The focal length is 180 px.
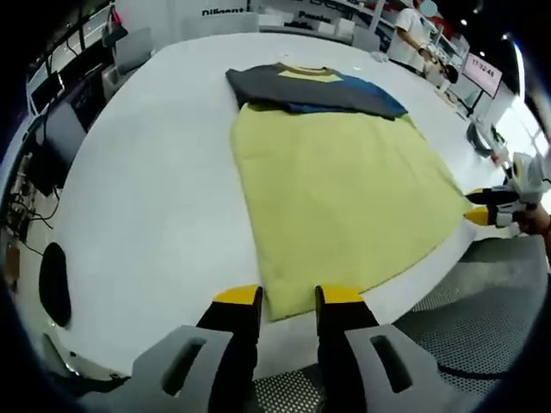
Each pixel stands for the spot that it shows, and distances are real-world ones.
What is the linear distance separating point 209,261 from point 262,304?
0.051 m

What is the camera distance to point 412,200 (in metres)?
0.179

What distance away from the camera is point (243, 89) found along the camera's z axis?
0.763 feet

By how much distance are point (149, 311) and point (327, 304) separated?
133 millimetres

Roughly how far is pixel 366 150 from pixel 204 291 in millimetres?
231

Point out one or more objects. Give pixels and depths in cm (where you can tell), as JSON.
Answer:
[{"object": "white table", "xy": [156, 197], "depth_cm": 14.5}, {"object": "person", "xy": [413, 30]}, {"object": "grey perforated floor mat", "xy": [482, 301]}, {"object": "T-shirt", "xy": [336, 188], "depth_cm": 17.1}]

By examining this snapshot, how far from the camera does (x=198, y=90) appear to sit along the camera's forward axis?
0.242 meters

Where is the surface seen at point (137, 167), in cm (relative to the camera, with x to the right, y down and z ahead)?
(-16.2, -4.5, 15.8)

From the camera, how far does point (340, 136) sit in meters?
0.210

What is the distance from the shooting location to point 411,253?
147mm

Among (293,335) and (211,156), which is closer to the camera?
(293,335)

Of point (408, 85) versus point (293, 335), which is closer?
point (293, 335)

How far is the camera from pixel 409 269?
0.457ft

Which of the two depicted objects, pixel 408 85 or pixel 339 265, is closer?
pixel 339 265

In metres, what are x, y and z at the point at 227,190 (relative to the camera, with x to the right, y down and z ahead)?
(-0.046, -0.014, 0.157)

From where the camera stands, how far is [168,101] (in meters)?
0.222

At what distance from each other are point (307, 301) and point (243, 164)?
5.29 inches

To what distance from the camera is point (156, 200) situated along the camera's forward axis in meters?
0.144
